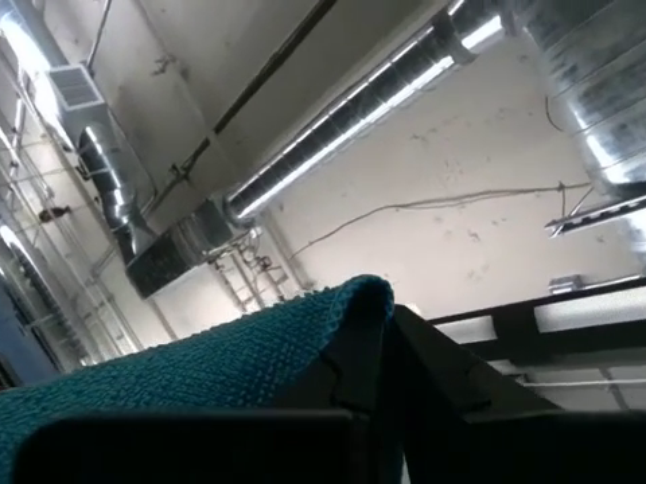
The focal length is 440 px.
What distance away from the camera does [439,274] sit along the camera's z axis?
6.858 ft

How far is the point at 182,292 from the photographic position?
12.009 feet

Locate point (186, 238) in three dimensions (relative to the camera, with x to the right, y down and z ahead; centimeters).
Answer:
(-85.1, -2.0, 276.8)

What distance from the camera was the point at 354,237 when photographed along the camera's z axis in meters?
2.346

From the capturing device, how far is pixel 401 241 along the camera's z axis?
7.045 ft

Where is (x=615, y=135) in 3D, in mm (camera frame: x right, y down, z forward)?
(743, -272, 1064)

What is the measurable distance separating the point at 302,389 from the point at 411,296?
2.272 m

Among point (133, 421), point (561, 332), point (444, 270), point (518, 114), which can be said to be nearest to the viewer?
point (133, 421)

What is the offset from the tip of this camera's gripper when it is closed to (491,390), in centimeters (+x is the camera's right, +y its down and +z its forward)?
(0.9, 0.1, -4.7)

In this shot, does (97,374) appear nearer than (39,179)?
Yes

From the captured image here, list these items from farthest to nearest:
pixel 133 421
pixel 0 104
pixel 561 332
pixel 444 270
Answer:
pixel 0 104 > pixel 444 270 > pixel 561 332 > pixel 133 421

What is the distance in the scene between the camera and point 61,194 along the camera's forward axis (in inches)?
178.92

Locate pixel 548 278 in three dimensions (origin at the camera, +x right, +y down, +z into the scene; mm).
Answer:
(927, 152, 1740)

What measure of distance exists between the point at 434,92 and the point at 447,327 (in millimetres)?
947

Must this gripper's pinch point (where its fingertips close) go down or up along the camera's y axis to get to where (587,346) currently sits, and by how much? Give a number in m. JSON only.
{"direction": "down", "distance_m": 0.232}

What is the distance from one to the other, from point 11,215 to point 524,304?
19.180 ft

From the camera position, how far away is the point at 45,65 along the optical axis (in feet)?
10.146

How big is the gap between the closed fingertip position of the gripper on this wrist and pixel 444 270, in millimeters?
2030

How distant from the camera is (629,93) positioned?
1006 millimetres

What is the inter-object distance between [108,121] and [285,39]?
1.816 metres

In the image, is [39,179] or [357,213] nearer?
[357,213]

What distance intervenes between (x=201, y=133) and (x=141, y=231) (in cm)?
111.1

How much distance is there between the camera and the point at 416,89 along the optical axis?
1529 millimetres

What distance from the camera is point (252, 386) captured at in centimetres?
9.3

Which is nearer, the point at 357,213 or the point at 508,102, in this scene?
the point at 508,102

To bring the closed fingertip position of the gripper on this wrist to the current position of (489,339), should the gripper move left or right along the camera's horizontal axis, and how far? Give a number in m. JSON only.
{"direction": "right", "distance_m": 0.455}

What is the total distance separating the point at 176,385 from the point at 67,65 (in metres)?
3.798
